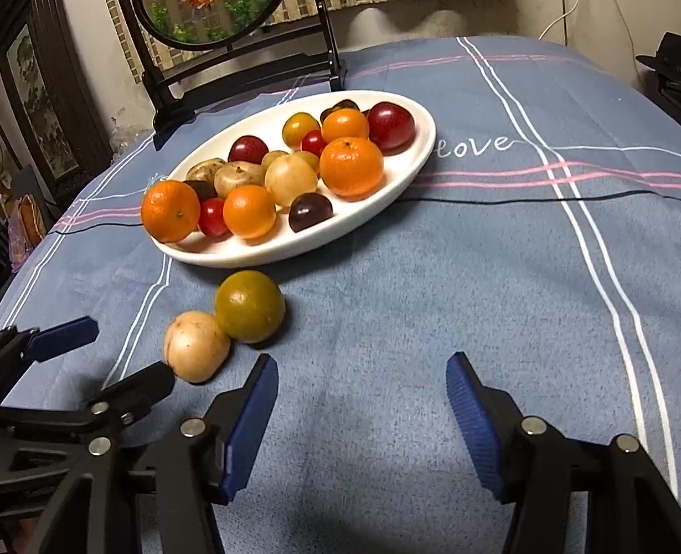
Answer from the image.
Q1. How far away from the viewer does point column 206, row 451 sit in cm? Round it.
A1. 7cm

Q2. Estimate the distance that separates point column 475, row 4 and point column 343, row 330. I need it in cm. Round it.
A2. 116cm

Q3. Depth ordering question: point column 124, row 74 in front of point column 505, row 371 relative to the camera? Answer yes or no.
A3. no

